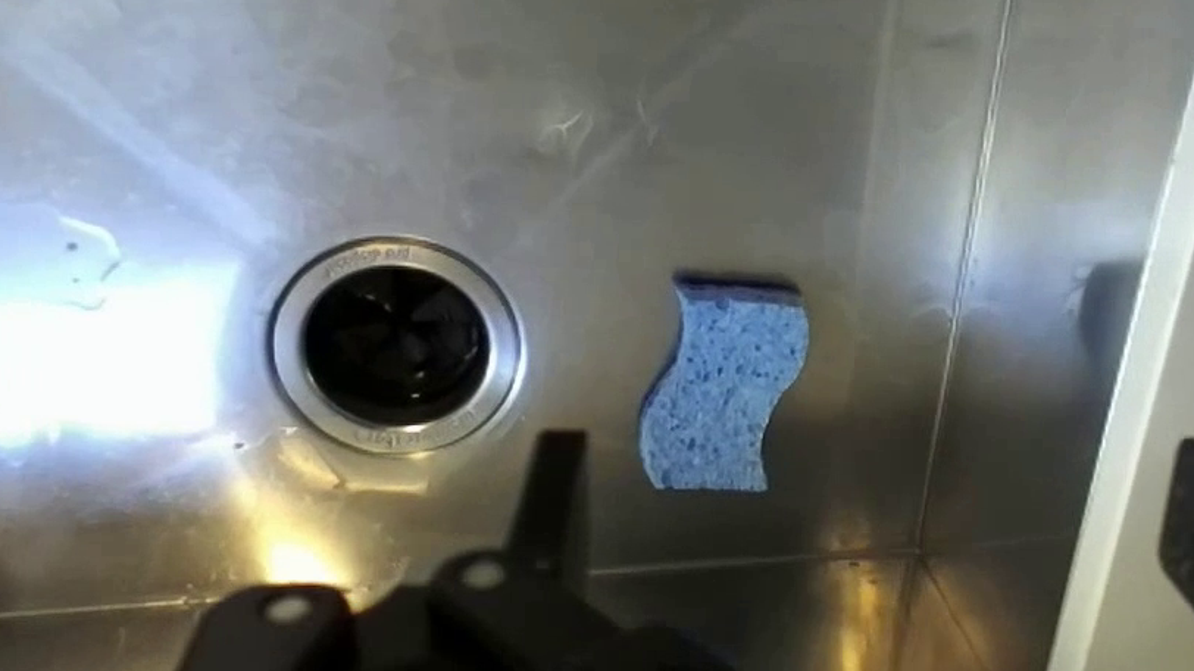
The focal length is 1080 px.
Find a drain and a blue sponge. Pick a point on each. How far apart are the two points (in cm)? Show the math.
Drain: at (397, 340), depth: about 52.0 cm
Blue sponge: at (727, 393), depth: about 53.7 cm
Difference in the image plane: about 16.2 cm
Depth difference = 53.7 - 52.0 = 1.7 cm
Total distance = sqrt(difference in the image plane^2 + depth difference^2) = sqrt(16.2^2 + 1.7^2) = 16.3 cm
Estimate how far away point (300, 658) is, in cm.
10.0
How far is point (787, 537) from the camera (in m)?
0.602
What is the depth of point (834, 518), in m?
0.599
